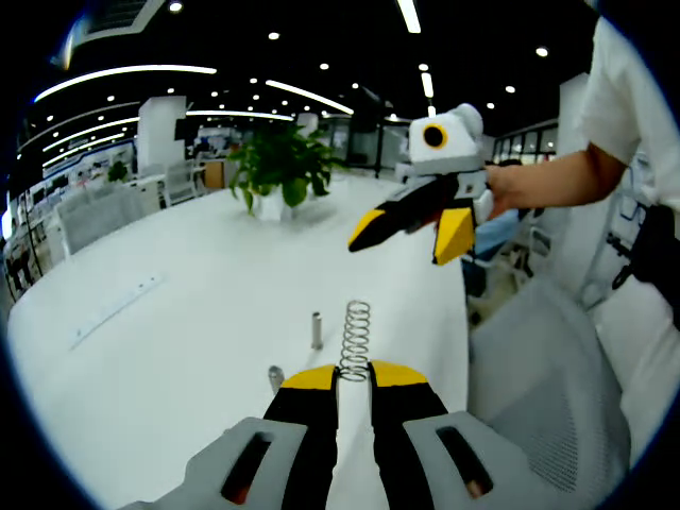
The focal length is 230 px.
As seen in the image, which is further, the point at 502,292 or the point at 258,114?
the point at 258,114

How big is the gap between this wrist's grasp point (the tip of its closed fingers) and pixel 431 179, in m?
0.199

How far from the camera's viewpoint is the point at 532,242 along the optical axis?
156.3cm

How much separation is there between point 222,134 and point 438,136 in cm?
645.6

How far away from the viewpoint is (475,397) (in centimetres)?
22.8

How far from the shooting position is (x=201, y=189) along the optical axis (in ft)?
8.948

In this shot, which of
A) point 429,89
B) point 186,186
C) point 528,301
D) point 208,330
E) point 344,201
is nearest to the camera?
point 528,301

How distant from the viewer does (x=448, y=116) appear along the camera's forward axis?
0.176 meters

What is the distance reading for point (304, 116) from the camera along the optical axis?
4860 mm

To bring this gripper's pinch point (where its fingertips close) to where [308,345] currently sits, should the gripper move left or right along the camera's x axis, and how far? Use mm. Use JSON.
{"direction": "left", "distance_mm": 58}

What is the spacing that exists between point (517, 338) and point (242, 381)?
1.169ft

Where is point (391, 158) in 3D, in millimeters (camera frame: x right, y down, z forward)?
(1072, -2519, 5191)

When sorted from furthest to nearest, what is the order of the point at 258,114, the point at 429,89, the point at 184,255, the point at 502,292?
the point at 258,114
the point at 429,89
the point at 502,292
the point at 184,255

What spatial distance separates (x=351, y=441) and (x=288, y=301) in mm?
245

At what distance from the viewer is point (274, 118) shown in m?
5.119

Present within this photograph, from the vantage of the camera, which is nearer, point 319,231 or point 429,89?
point 319,231

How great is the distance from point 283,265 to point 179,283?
0.231m

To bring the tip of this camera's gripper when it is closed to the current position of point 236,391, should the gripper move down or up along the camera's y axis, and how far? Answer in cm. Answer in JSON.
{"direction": "down", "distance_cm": 9.5}

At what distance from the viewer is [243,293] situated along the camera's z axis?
365 millimetres

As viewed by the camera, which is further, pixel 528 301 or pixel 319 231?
pixel 319 231

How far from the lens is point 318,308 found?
35.8 cm

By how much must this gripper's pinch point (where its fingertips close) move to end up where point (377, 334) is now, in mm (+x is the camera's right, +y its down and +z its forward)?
(39, 52, 204)

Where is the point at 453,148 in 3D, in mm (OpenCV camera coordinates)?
(104, -111, 188)

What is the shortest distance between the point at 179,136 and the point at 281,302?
3744 millimetres

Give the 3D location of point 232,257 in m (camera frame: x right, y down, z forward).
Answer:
(-0.266, -0.004, 0.467)

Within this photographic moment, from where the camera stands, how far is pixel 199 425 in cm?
15.2

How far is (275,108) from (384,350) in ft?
21.481
